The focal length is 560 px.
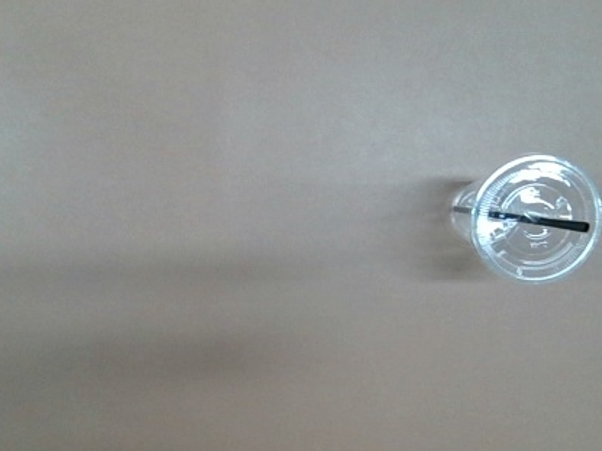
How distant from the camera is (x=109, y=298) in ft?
1.907

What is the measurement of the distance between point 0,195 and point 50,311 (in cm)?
13.1

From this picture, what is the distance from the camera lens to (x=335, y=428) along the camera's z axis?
1.920ft

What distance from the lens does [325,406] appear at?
584mm

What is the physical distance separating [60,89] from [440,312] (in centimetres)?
44.7

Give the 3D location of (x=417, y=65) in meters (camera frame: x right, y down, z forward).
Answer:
(0.112, -0.153, 0.561)

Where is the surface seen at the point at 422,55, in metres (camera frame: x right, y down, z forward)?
(0.117, -0.163, 0.560)

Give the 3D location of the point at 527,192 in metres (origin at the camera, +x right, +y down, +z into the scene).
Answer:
(0.168, -0.024, 0.425)

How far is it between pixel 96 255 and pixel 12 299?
10.6cm

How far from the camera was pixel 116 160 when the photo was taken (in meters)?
0.572

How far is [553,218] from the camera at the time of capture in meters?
0.425

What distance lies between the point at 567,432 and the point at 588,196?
0.294 meters

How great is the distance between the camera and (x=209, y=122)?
0.568 meters

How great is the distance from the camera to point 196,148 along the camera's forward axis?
1.871 ft

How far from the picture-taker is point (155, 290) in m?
0.580

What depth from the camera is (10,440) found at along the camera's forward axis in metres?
0.593

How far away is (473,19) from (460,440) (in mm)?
425

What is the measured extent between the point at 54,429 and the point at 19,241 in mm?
210
